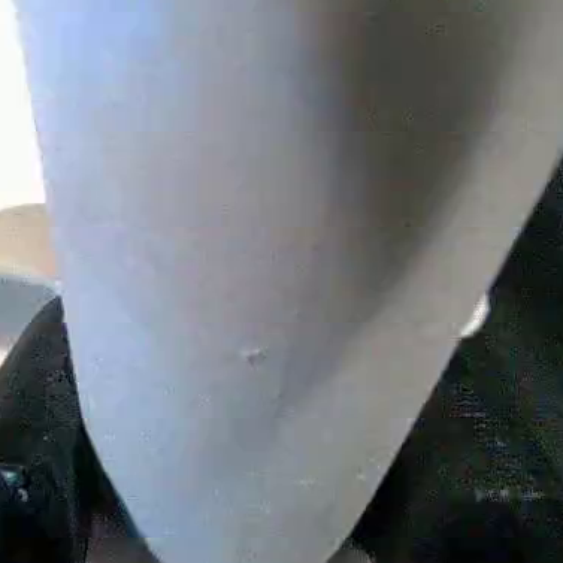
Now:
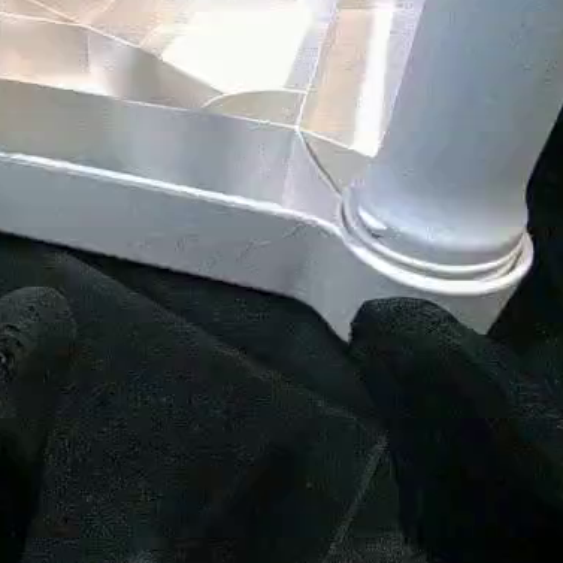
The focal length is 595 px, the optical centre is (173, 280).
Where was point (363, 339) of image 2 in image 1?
on the gripper
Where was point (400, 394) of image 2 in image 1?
on the gripper
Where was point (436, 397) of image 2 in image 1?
on the gripper
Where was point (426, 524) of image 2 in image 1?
on the gripper
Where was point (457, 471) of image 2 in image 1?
on the gripper
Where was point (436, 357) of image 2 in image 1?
on the gripper
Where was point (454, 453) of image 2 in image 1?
on the gripper
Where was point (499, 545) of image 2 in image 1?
on the gripper
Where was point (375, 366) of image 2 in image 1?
on the gripper
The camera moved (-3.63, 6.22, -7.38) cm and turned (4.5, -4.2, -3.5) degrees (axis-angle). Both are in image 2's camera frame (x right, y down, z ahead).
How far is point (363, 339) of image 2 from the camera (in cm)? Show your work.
In image 1: it moves with the camera, so can't triangulate
Depth ≈ 10.0 cm
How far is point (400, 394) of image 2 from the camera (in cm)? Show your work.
In image 1: it moves with the camera, so can't triangulate
Depth ≈ 8.7 cm
